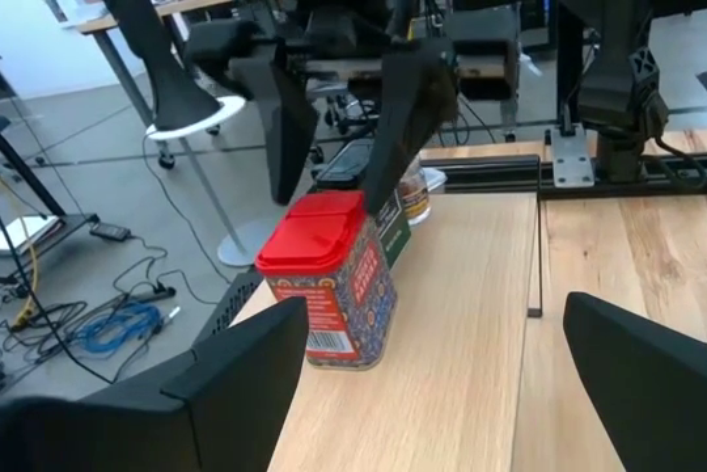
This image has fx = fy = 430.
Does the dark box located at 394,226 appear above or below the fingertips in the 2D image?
Above

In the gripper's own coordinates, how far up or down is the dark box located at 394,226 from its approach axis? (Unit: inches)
Down by 1.6in

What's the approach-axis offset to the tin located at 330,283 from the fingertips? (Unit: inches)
3.5in

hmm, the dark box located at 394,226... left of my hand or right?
Left

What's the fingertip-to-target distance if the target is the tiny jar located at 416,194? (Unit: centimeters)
23.3cm

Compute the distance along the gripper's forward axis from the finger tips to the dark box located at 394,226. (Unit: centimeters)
19.6cm

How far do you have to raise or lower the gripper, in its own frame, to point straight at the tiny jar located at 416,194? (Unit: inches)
Down by 1.0in

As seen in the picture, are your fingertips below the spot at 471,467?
No

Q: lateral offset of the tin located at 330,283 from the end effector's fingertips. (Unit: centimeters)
Left by 4.6cm

